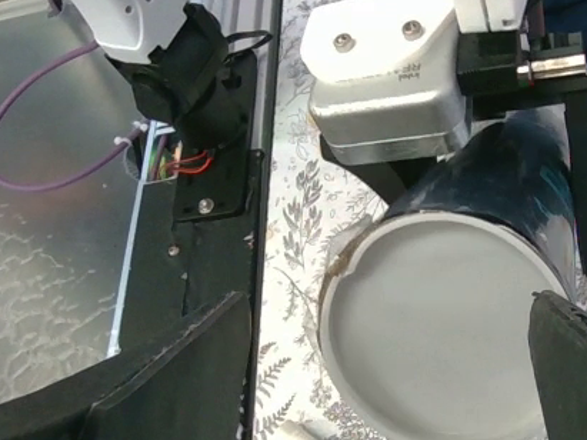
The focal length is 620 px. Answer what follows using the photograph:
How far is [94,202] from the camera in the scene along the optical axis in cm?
65.5

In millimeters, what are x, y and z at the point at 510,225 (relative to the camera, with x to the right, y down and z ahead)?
(53, 1, 144)

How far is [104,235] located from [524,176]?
51.0cm

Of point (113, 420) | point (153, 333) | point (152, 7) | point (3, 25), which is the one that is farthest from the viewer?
point (3, 25)

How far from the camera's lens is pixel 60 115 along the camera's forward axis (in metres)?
0.74

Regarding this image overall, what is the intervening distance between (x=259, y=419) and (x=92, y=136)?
0.38 meters

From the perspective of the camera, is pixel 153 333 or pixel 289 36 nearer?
pixel 153 333

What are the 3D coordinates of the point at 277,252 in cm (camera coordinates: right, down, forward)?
(-1.2, 2.8, 55.0)

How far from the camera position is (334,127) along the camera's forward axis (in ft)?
0.57

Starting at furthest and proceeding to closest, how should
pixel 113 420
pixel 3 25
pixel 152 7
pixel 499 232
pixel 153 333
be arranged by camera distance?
pixel 3 25 → pixel 153 333 → pixel 152 7 → pixel 499 232 → pixel 113 420

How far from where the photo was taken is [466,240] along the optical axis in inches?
5.82

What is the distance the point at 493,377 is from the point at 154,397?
0.311ft

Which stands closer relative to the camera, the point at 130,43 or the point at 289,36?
the point at 130,43

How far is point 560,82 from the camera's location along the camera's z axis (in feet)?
0.64

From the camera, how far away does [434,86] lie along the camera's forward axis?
15.7 centimetres

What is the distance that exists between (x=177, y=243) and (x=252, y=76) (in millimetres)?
191

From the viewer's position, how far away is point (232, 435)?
0.451 feet

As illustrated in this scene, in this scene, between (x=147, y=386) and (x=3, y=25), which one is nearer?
(x=147, y=386)

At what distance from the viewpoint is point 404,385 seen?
165 mm

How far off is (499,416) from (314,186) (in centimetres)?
42.2

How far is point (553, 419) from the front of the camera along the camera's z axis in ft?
0.39

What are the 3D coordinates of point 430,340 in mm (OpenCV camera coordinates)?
(36, 32, 159)

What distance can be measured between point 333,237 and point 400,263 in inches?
14.97
